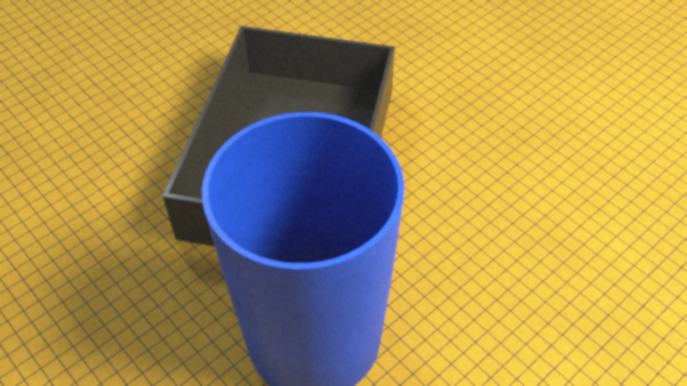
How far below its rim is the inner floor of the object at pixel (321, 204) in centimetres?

14.4 centimetres

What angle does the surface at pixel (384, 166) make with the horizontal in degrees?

89°

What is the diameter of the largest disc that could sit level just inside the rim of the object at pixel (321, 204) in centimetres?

8.8 centimetres

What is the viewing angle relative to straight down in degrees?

39°

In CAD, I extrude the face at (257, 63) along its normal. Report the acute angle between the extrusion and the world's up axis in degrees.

90°

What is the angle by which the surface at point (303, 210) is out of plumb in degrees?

2°

